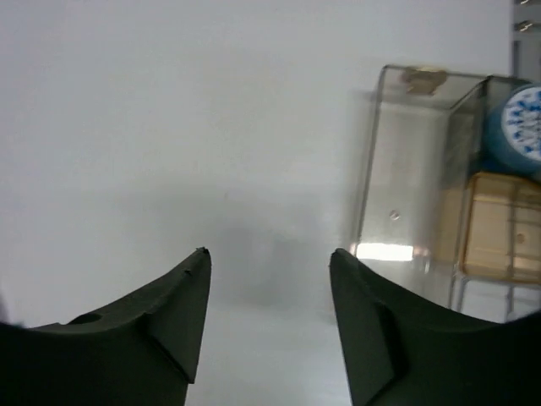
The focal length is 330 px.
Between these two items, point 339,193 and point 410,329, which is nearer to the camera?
point 410,329

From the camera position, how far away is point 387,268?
1.040 ft

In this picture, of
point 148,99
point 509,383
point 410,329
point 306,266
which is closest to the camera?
point 509,383

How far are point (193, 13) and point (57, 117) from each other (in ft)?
0.606

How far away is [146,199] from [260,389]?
220 millimetres

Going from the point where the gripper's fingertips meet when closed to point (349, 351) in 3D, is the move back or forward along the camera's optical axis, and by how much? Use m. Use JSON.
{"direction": "back", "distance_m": 0.036}

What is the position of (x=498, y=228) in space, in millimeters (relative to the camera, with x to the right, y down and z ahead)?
(210, 21, 312)

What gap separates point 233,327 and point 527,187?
0.282m

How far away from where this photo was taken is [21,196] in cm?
35.2

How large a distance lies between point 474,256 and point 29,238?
45.1 cm

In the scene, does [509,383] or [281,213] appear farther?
[281,213]

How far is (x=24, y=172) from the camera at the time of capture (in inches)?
13.94

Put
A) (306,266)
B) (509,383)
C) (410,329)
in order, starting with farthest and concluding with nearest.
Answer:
(306,266) > (410,329) > (509,383)

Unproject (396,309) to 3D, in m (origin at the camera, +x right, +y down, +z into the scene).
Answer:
(0.029, 0.025, 0.080)

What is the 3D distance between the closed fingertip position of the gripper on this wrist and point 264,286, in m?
0.186

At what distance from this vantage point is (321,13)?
34.2cm

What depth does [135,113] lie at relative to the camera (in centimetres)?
34.9

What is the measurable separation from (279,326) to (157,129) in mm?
235

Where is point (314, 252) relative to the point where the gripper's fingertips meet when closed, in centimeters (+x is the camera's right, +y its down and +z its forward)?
(3.9, 2.3, 17.5)

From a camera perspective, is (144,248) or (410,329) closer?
(410,329)

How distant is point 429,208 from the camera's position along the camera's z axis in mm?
318

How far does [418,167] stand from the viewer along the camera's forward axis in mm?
321

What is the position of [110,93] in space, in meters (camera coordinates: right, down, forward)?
(-0.178, -0.122, 0.353)

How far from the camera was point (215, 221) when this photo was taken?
13.15 inches

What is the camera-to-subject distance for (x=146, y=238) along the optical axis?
1.109 feet

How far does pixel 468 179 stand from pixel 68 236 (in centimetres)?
38.2

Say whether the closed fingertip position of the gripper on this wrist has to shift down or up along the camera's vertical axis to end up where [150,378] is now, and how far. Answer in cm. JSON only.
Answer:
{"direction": "down", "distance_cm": 1.7}
